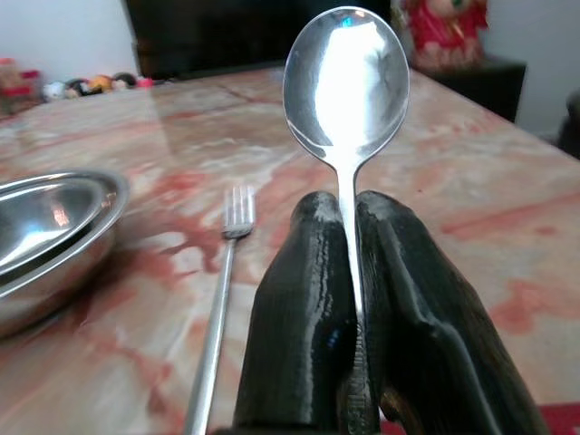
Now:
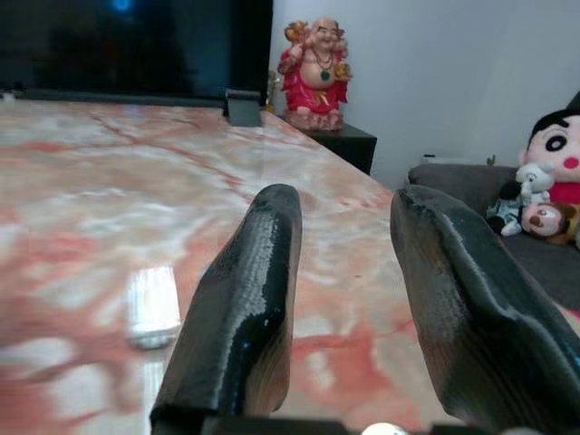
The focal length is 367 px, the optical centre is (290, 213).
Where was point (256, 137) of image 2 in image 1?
hidden
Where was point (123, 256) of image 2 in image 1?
[226, 183]
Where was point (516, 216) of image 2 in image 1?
out of view
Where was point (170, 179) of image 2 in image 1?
[273, 127]
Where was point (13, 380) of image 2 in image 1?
[152, 251]
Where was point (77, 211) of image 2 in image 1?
[200, 156]
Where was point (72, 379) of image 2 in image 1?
[183, 254]
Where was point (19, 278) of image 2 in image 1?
[160, 199]
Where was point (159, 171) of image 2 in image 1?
[265, 121]
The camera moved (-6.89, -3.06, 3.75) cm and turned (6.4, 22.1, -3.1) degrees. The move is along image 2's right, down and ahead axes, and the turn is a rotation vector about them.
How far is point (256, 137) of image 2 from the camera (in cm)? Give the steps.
Same point in image 1: hidden, so can't triangulate
Estimated depth ≈ 70.4 cm
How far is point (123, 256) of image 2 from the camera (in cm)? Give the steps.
Same point in image 1: (226, 183)
Lens distortion: small
Without the rotation = (226, 183) rotated by (-6.4, -22.1, 3.1) degrees = (62, 215)
Shift in x = 62 - 123 = -61 px
Pixels from centre = 62 - 290 = -228 px
Depth = (focal length × move right - pixels from centre × move ahead) / shift = (367 × (-6.89) - (-228) × 3.75) / (-61) = (-2528.63 - (-855)) / (-61) = -1673.63 / (-61) = 27.4 cm
